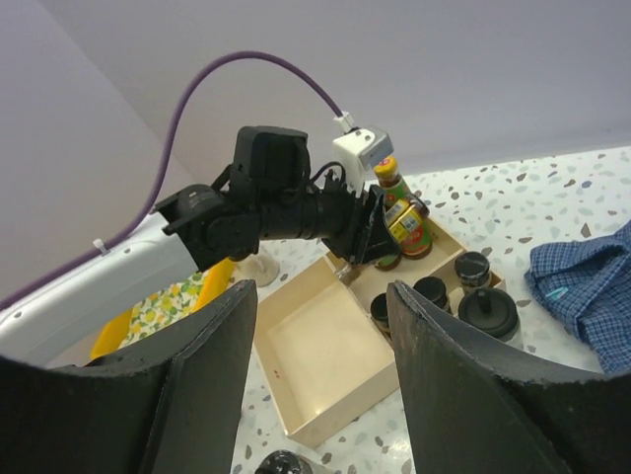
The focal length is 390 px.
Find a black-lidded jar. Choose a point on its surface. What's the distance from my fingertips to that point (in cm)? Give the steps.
Where the fingertips would meet: at (319, 289), depth ≈ 14.9 cm
Black-lidded jar: at (471, 267), depth ≈ 46.9 cm
Ahead = object depth − fingertip depth = 46.9 − 14.9 = 32.0 cm
Right of the fingertips ≈ 18.1 cm
Down from the fingertips ≈ 1.1 cm
Distance = √(ahead² + right² + down²) = √(32.0² + 18.1² + 1.1²) = 36.8 cm
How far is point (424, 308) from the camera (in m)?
0.111
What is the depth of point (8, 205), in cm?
68.1
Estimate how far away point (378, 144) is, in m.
0.412
